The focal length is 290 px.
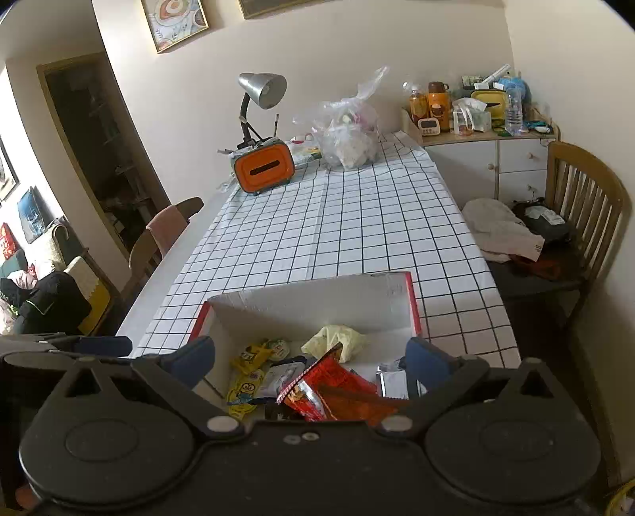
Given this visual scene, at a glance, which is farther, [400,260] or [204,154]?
[204,154]

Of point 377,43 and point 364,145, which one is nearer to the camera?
point 364,145

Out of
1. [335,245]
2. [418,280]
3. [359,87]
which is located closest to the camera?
[418,280]

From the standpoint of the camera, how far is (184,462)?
0.042m

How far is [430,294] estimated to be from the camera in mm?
437

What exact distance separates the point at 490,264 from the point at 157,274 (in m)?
0.992

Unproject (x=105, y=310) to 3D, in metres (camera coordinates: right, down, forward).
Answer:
(-1.498, 0.299, 1.761)

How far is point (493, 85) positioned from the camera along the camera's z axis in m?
0.856

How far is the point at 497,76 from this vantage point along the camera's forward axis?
86.5 cm

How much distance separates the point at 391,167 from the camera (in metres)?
0.835

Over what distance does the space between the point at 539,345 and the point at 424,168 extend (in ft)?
2.127

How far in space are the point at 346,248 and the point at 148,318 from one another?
463mm

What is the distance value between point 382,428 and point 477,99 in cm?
124.3

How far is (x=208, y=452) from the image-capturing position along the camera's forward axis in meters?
0.047

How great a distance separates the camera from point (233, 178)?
3.792ft

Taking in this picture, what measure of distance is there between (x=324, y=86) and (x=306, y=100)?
0.097 metres

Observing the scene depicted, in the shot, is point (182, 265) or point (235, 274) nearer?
point (235, 274)

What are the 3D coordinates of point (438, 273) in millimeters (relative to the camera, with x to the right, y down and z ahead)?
(213, 6, 464)

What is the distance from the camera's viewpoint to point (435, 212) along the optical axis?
1.964 feet

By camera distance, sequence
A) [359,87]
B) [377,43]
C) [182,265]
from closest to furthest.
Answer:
1. [182,265]
2. [359,87]
3. [377,43]

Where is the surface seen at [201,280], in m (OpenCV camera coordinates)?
(-0.248, 0.026, 0.642)

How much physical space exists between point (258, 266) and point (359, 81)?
938 mm

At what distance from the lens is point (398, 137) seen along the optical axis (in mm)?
1051
